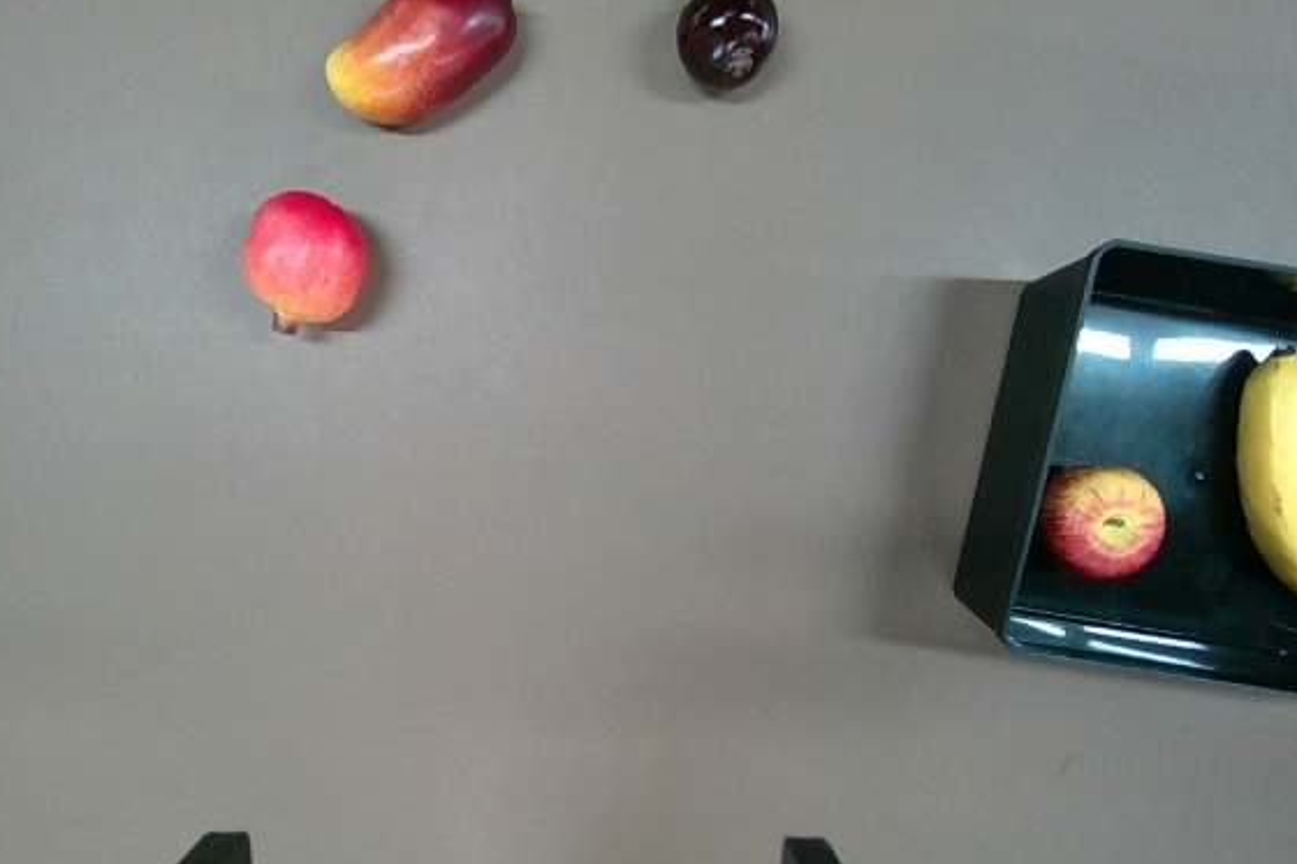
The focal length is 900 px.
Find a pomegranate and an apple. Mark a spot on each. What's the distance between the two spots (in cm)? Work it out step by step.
Pomegranate: pixel (304, 255), depth ≈ 53.8 cm
Apple: pixel (1103, 517), depth ≈ 55.5 cm
Difference across the image ≈ 51.6 cm
Depth difference = 55.5 − 53.8 = 1.7 cm
Straight-line distance = √(difference across the image² + depth difference²) = √(51.6² + 1.7²) = 51.6 cm
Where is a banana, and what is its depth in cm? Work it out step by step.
Location: (1272, 406)
Edge pixels: (1271, 355), (1271, 566)
Size in the image = 566 − 355 = 211 px
Real size ≈ 13.7 cm
Depth = focal length × real size / size in the image = 900 × 13.7 / 211 = 58.4 cm
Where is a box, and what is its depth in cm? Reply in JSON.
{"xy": [1133, 348], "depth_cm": 60.1}
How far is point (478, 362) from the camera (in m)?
0.614
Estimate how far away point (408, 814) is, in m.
0.675
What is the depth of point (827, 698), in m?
0.649
